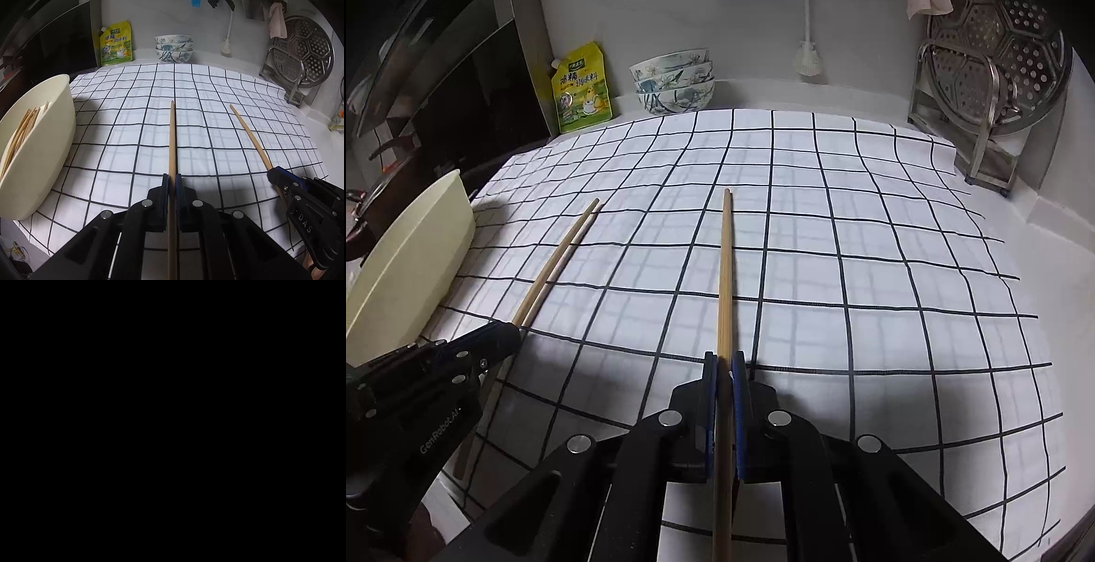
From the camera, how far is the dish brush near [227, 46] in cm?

36.0

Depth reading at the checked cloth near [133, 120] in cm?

19.1

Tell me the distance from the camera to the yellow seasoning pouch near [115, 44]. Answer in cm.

35.0

